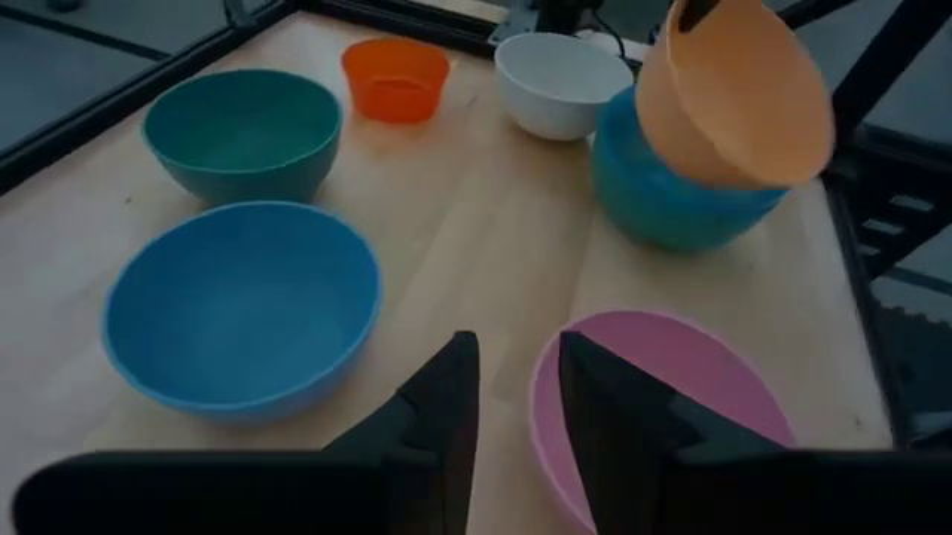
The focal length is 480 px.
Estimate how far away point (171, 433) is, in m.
0.296
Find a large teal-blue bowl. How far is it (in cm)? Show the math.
Pixel: (662, 201)
Opposite edges: (594, 134), (739, 234)
Apparent size = sqrt((739 - 594)**2 + (234 - 134)**2) = 176 px
True size ~ 15.2 cm
Depth = focal length * true size / apparent size = 480 * 15.2 / 176 = 41.5 cm
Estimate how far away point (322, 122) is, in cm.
43.5
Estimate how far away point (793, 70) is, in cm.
38.4
